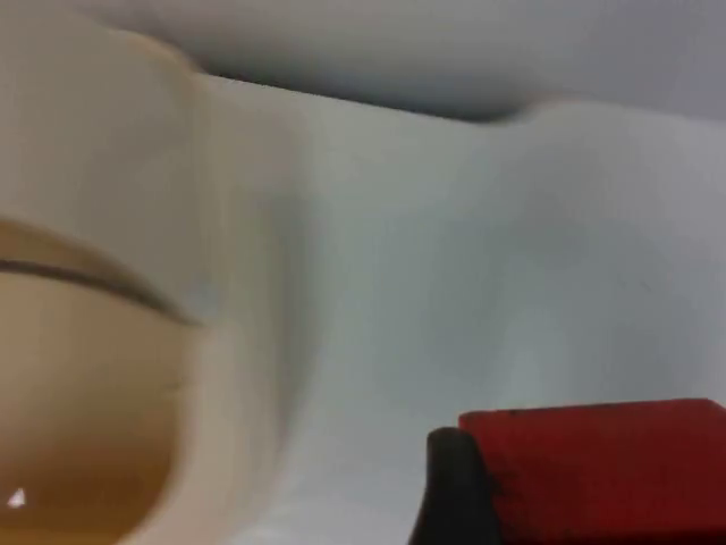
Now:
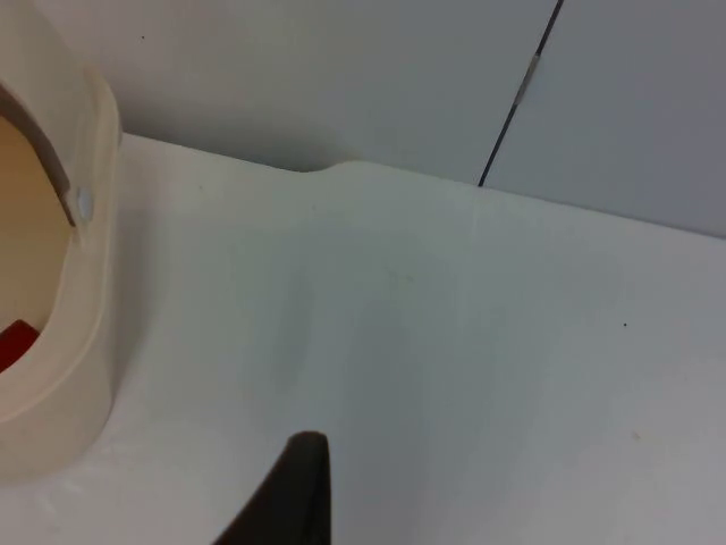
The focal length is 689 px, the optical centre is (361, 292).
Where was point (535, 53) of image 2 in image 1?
out of view
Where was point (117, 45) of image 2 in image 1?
out of view
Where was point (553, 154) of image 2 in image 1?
out of view
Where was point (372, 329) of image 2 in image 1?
[617, 374]
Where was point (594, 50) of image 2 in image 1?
out of view
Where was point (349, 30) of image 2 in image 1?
out of view
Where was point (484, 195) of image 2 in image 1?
out of view
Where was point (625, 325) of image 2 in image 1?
out of view
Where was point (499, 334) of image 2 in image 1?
out of view
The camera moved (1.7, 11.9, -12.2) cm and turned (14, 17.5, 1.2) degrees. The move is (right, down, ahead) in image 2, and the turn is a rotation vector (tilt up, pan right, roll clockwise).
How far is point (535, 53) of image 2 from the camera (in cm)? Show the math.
Same point in image 1: out of view, so can't triangulate
Depth by eye ≈ 49.9 cm
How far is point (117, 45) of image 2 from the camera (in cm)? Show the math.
Same point in image 1: out of view, so can't triangulate
Depth by eye ≈ 55.5 cm
